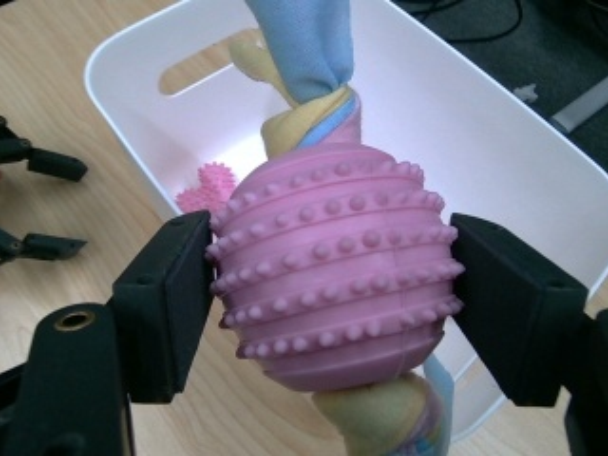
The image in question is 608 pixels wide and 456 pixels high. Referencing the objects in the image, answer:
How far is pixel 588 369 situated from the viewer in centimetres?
6.8

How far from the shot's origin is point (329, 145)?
3.51 inches

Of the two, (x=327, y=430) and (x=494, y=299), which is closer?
(x=494, y=299)

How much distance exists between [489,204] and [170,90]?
0.30 metres

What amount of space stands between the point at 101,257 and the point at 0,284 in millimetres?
74

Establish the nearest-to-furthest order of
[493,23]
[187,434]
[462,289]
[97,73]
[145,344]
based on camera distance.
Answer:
[145,344] < [462,289] < [97,73] < [187,434] < [493,23]

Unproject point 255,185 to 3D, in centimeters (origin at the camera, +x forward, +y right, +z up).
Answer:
(8.8, -1.0, 0.9)

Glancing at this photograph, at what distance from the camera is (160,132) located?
300 mm

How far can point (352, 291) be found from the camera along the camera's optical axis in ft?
0.24

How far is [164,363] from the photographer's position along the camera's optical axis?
72mm

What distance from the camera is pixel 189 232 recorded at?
88 mm

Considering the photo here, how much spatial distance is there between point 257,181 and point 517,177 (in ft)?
0.72

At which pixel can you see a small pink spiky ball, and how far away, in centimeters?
[208,187], 31.9 centimeters

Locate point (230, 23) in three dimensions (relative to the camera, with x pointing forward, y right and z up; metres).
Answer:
(0.272, -0.049, 0.136)

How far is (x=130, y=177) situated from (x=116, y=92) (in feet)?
0.40

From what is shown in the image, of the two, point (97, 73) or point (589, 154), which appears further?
point (589, 154)

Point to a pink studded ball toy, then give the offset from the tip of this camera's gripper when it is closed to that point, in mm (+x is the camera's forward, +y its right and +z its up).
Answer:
(335, 266), offset (-36, -1, -1)

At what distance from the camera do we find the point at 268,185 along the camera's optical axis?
0.274 feet

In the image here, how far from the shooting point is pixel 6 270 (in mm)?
309
